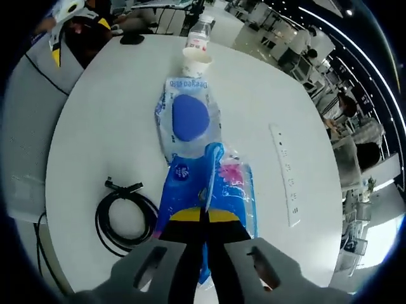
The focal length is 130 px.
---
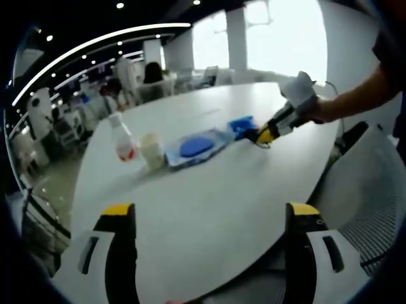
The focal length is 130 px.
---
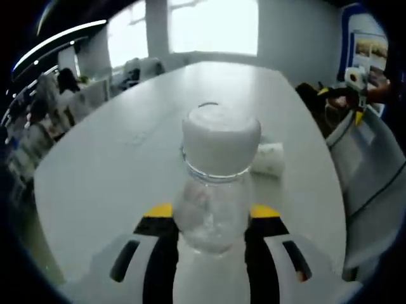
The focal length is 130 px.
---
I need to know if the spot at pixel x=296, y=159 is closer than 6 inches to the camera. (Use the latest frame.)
No.

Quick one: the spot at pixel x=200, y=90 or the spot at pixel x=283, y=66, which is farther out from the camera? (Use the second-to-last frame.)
The spot at pixel x=283, y=66 is farther.

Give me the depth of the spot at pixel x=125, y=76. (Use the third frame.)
Approximately 79.8 inches.

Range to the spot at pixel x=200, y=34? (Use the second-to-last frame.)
The spot at pixel x=200, y=34 sits about 122.0 inches away.

